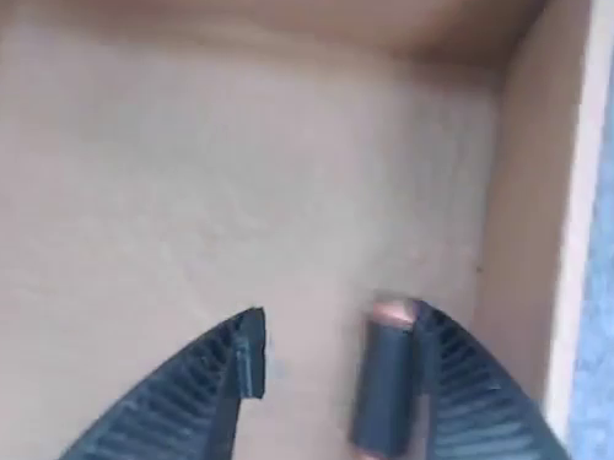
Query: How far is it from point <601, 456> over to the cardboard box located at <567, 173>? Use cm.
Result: Roughly 10.2 cm in a straight line.
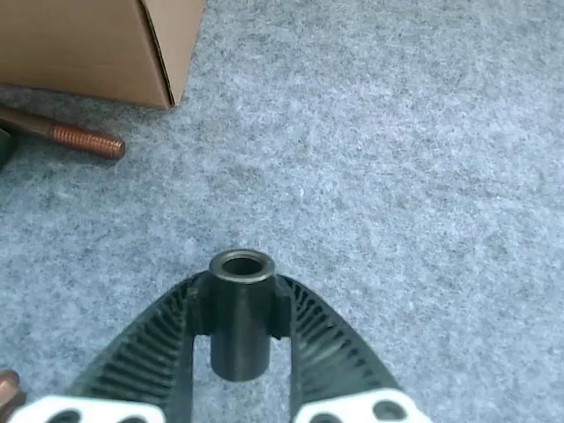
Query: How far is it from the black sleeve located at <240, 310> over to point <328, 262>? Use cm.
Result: Roughly 5.5 cm in a straight line.
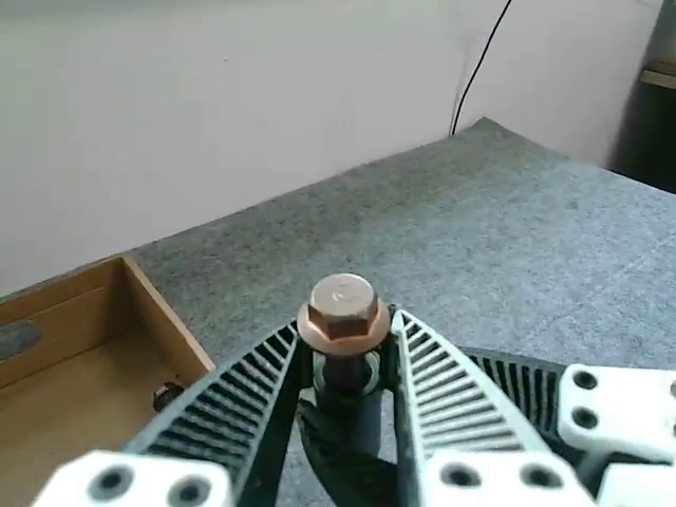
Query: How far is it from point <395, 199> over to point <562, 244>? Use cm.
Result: Roughly 16.4 cm in a straight line.
